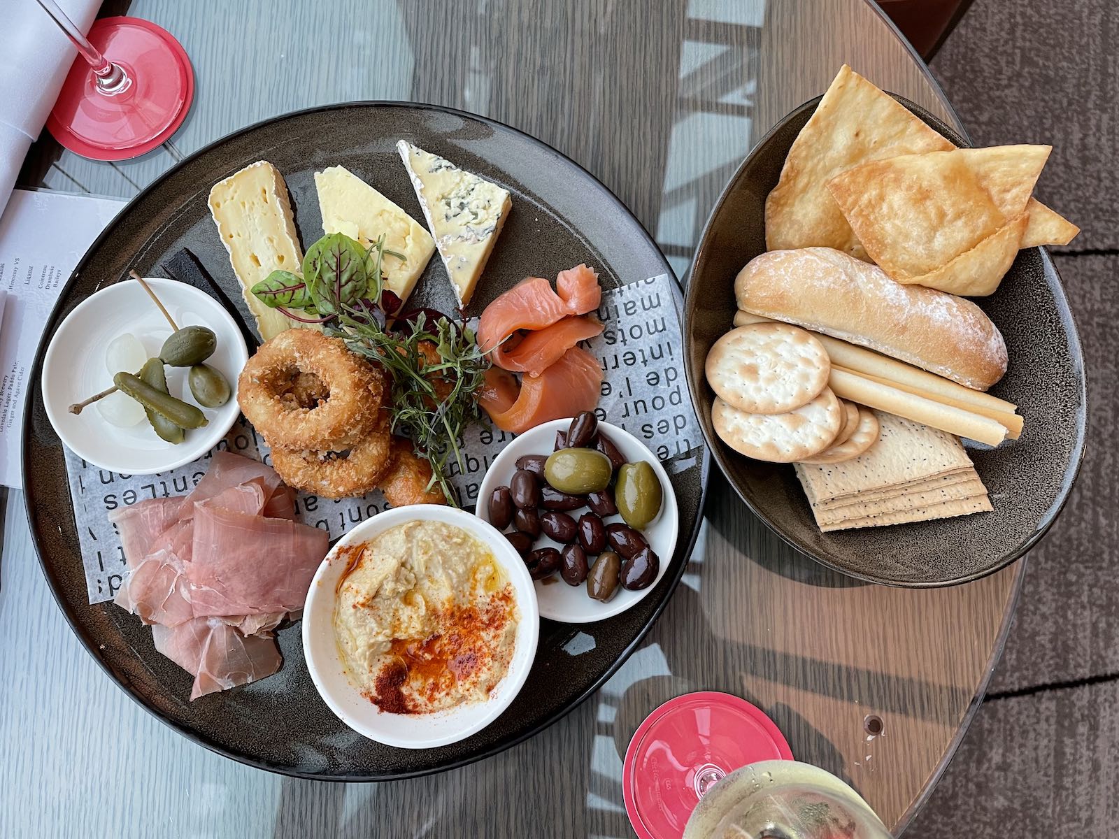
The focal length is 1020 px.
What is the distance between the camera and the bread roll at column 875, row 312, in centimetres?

Approximately 43.4 cm.

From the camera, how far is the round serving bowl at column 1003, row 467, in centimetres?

That's 44.7 cm.

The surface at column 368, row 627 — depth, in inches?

Depth: 17.2 in.

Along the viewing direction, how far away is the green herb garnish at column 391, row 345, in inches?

Approximately 18.1 in.

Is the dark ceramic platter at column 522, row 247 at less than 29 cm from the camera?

nope

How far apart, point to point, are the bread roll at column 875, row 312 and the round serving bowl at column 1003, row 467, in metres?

Around 0.091 m, point to point.

